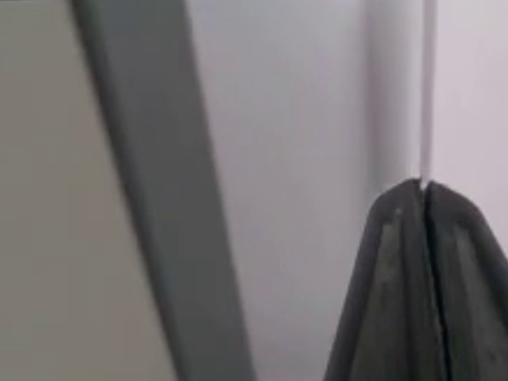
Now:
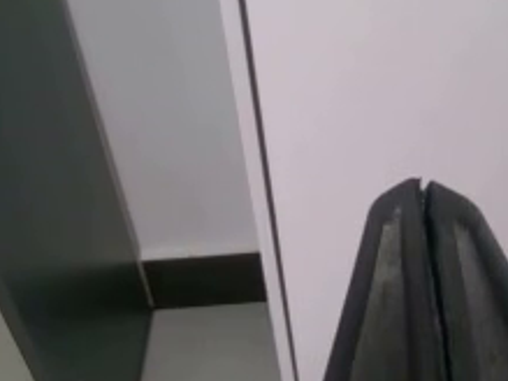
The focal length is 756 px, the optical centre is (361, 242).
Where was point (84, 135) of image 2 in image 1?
[236, 318]
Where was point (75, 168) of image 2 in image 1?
[233, 350]
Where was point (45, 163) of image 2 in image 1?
[225, 363]
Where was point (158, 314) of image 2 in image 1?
out of view
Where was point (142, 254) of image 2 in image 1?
out of view
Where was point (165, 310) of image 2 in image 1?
out of view
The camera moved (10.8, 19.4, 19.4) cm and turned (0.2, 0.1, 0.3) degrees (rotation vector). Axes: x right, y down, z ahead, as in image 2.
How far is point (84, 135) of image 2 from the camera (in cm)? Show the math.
In image 1: (236, 318)
Lens distortion: small
With the camera's turn undone = (236, 318) rotated by (-0.2, -0.1, -0.3) degrees = (235, 321)
Shift in y = 321 - 135 = 186 px
Pixels from centre = 321 - 242 = 79 px
Depth = (focal length * move down - pixels from centre * move ahead) / shift = (756 * 19.4 - 79 * 19.4) / 186 = (14666.4 - 1532.6) / 186 = 13133.8 / 186 = 70.6 cm
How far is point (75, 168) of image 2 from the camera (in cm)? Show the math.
In image 1: (233, 350)
Lens distortion: small
With the camera's turn undone = (233, 350) rotated by (-0.2, -0.1, -0.3) degrees = (232, 353)
Shift in y = 353 - 168 = 185 px
Pixels from centre = 353 - 242 = 111 px
Depth = (focal length * move down - pixels from centre * move ahead) / shift = (756 * 19.4 - 111 * 19.4) / 185 = (14666.4 - 2153.4) / 185 = 12513 / 185 = 67.6 cm
